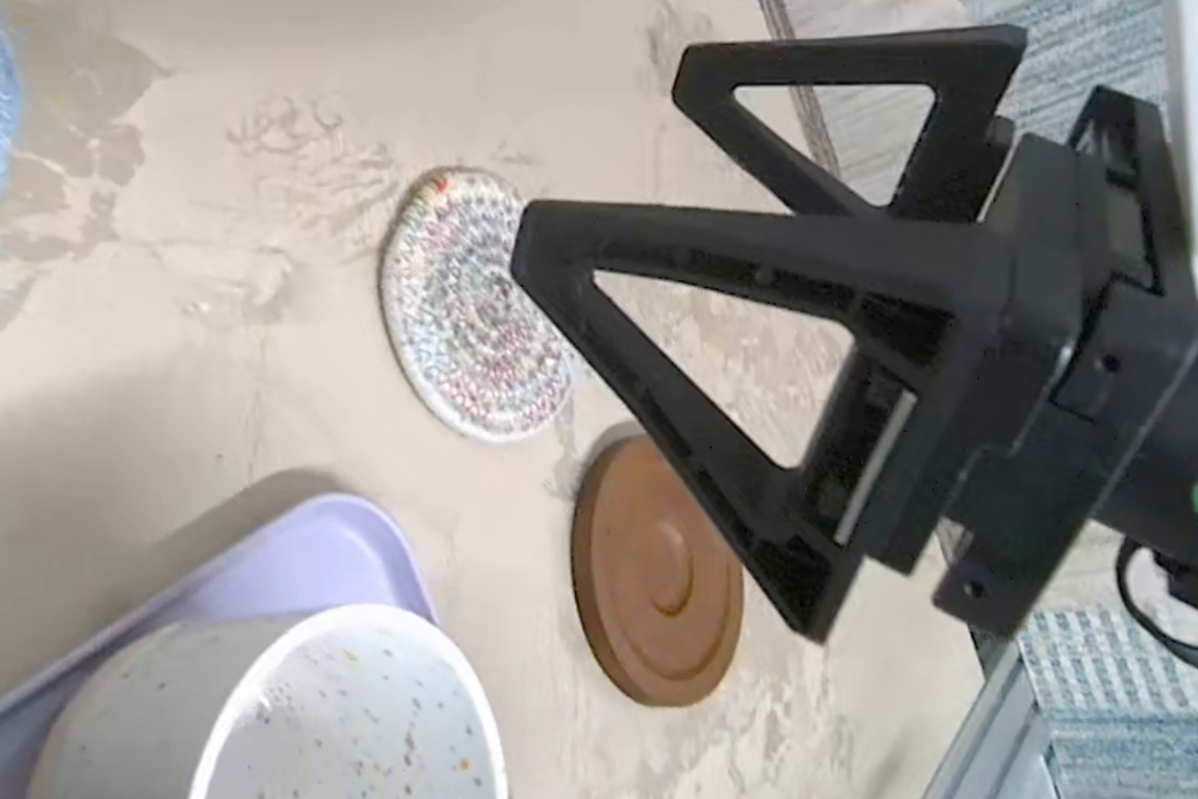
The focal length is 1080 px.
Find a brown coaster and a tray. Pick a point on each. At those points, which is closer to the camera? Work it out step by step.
Brown coaster: pixel (651, 561), depth ≈ 47.4 cm
Tray: pixel (329, 554), depth ≈ 36.0 cm
Comparison: 36.0 < 47.4
Closer: tray
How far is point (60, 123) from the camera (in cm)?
33.3
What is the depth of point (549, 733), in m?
0.416
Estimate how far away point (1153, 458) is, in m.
0.181
